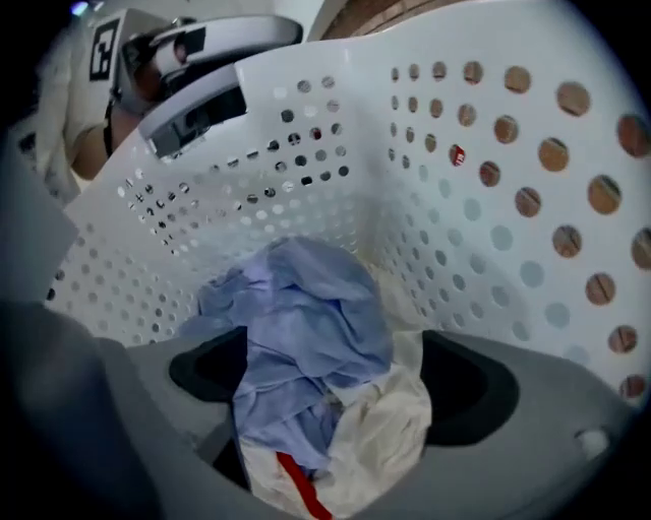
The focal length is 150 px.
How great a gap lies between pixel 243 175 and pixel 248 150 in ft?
0.061

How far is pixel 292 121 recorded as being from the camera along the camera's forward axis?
8.1cm

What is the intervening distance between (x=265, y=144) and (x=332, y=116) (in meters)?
0.049

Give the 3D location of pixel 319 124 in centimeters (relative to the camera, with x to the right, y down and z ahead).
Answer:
(-0.7, -9.0, 8.7)

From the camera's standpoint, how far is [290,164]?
103 mm

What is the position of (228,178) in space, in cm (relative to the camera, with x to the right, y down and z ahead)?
(-7.6, -5.7, 9.5)

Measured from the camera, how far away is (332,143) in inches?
3.93

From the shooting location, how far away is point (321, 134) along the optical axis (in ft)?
0.305

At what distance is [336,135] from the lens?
9.5 centimetres

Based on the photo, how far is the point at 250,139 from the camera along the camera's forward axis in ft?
0.267

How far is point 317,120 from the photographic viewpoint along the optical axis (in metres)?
0.084

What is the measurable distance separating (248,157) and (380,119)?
0.305ft

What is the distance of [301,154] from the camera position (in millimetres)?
100
